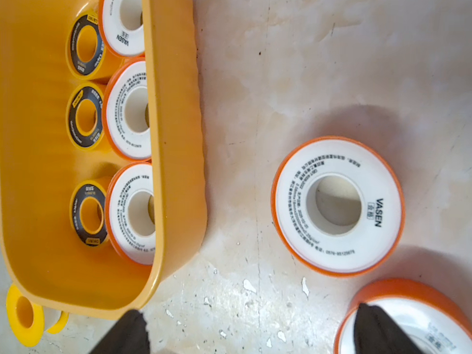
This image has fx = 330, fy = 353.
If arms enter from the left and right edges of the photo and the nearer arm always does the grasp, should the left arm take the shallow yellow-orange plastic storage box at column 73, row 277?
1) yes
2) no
1)

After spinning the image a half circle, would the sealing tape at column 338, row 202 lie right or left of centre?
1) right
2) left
2)

